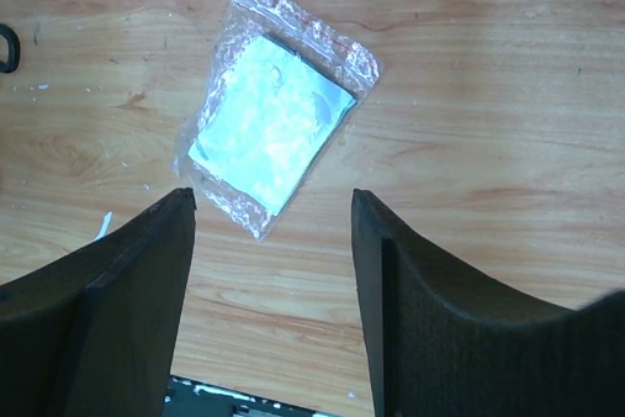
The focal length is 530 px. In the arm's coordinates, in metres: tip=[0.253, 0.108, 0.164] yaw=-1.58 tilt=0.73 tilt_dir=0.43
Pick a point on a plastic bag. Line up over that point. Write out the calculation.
Plastic bag: at (295, 73)
Where the gripper would land: (379, 113)
Offset right in the picture ≈ -0.046 m
Offset up in the picture ≈ 0.021 m
Picture right, in the arm's axes = (cos(yaw), sin(yaw)) = (cos(-1.58), sin(-1.58)) = (-0.009, -1.000)
Picture up, in the arm's axes = (-sin(yaw), cos(yaw)) = (1.000, -0.009)
Move = offset right × picture right + offset up × picture up = -0.046 × (-0.009, -1.000) + 0.021 × (1.000, -0.009) = (0.021, 0.046) m
Target = tip + move = (0.253, 0.108) + (0.021, 0.046) = (0.274, 0.154) m
Distance to move = √(0.021² + 0.046²) = 0.051 m
Lined up before the move (within 0.02 m)? 0.051 ≥ 0.02, so no
